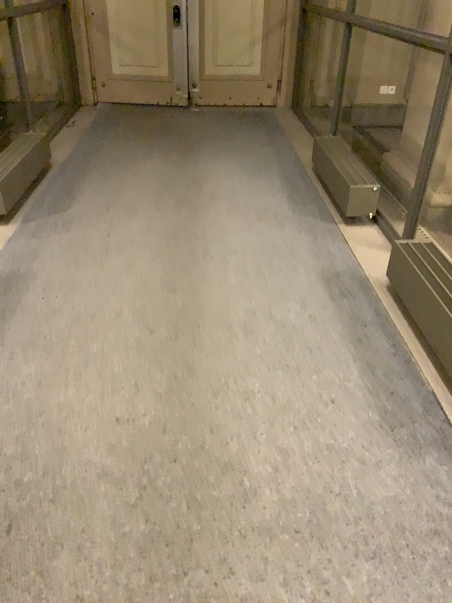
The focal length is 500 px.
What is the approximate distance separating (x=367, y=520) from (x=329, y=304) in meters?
1.22

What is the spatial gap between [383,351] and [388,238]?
1.21m

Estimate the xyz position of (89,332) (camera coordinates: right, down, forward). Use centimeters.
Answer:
(-63, 17, 231)

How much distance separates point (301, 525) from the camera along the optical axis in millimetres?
1523

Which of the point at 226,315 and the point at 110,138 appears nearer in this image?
the point at 226,315

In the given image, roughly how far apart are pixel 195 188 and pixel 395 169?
153cm

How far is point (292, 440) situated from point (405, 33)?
8.42 ft

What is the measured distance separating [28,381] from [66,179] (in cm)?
239

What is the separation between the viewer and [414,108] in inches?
145

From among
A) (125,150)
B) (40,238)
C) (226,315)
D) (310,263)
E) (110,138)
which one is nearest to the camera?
(226,315)

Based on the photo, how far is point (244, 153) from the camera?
15.5 ft

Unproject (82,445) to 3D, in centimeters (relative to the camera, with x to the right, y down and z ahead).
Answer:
(-50, 53, 176)

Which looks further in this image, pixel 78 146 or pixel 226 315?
pixel 78 146

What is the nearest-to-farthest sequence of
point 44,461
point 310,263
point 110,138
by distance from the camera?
point 44,461 → point 310,263 → point 110,138

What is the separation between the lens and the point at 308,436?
1820 mm

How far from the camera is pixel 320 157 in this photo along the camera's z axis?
13.3 ft

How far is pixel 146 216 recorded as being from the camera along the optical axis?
343 cm

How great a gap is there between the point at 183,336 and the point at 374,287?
1111mm

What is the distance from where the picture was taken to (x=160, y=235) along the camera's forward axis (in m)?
3.19

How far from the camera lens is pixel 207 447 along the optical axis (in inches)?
69.6

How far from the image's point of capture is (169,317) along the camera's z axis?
7.95 feet

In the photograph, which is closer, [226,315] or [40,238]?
[226,315]

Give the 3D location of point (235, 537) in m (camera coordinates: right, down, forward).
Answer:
(0.03, 0.72, 1.49)
